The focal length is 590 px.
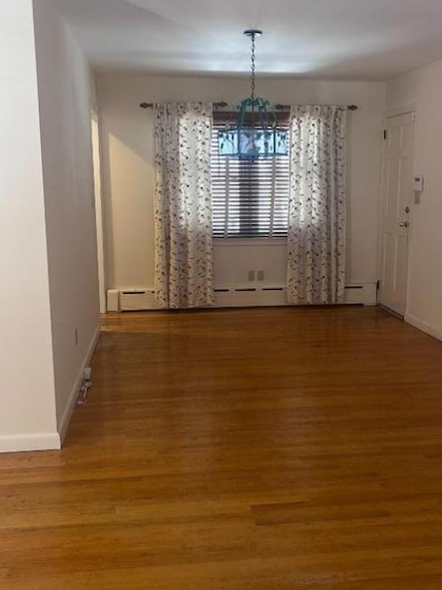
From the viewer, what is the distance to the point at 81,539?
2.41 m

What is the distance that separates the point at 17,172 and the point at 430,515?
2496 millimetres

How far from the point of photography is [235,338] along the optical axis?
210 inches

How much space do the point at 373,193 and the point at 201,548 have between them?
16.4ft

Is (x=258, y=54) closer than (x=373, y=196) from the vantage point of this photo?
Yes

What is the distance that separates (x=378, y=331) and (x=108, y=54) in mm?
3394

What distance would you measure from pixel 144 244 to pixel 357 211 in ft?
7.83

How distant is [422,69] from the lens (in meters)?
5.35

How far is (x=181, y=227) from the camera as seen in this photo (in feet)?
20.4

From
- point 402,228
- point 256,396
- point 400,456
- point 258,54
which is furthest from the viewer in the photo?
point 402,228

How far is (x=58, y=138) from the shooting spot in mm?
3478

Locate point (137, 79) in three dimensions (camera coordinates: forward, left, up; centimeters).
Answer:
(603, 85, 220)

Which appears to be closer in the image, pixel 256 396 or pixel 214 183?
pixel 256 396

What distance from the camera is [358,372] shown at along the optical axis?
4351mm

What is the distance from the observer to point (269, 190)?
637 centimetres

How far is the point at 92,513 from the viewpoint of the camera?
2599 millimetres

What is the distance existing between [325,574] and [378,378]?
7.26ft

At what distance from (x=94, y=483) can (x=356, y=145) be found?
191 inches

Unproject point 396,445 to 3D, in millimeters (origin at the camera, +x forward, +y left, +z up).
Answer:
(3165, -948, -815)

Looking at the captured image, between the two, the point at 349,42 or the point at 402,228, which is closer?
the point at 349,42

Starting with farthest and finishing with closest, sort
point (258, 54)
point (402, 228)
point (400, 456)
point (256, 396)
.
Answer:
point (402, 228) > point (258, 54) > point (256, 396) > point (400, 456)

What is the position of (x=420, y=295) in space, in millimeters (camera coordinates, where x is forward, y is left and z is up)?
(5518, -1886, -4)

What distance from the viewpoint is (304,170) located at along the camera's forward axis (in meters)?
6.25
